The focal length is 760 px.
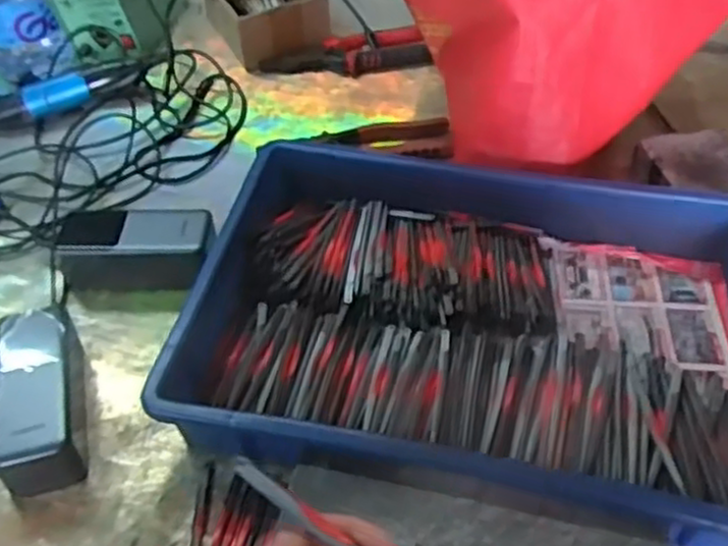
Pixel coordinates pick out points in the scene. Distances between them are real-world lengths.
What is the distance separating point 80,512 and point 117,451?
0.05 metres

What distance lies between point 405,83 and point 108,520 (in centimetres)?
54.5

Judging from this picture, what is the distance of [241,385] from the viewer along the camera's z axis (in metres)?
0.57

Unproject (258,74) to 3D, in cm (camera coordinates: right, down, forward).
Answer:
(-12.2, -22.8, 86.3)

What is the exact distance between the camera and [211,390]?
580mm

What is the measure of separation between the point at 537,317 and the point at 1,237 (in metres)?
0.48

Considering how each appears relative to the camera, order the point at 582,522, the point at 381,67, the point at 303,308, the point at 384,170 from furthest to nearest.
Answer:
the point at 381,67 → the point at 384,170 → the point at 303,308 → the point at 582,522

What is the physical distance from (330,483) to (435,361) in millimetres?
131

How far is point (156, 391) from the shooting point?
1.723 ft

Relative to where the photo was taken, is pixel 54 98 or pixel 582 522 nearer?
pixel 582 522

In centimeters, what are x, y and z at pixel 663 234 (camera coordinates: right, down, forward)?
(24.1, -3.2, 61.6)

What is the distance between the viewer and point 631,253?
67.4cm

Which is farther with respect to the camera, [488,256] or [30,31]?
[30,31]

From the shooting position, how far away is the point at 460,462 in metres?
0.50

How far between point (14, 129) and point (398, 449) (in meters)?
0.59

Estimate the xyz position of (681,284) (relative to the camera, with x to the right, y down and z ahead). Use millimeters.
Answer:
(267, 9, 647)

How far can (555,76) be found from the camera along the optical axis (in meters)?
0.62

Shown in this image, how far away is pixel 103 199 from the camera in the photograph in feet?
2.37

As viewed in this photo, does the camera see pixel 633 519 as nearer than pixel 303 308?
Yes

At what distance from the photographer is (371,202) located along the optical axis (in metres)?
0.67

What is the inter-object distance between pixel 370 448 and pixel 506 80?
0.33m

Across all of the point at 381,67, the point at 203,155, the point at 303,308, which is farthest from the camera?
the point at 381,67

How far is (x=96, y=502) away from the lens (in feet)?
1.78
